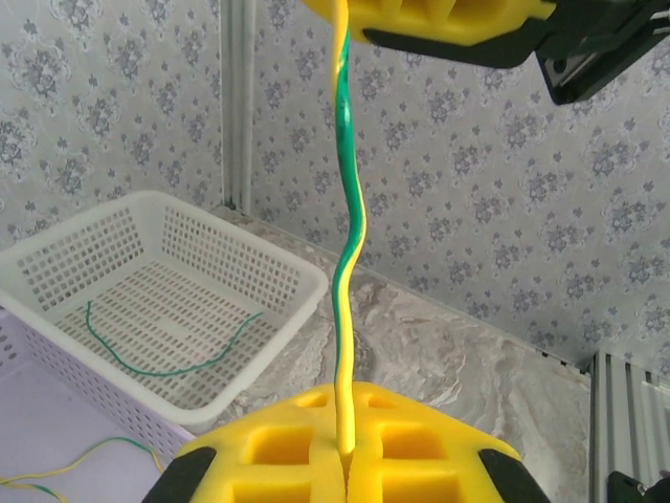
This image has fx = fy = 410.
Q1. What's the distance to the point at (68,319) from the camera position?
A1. 54.7 centimetres

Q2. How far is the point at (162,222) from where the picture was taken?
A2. 64.4 centimetres

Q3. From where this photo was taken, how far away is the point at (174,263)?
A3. 65.6 centimetres

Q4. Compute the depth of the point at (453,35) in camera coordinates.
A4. 9.0 centimetres

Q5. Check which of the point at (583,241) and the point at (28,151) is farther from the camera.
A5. The point at (583,241)

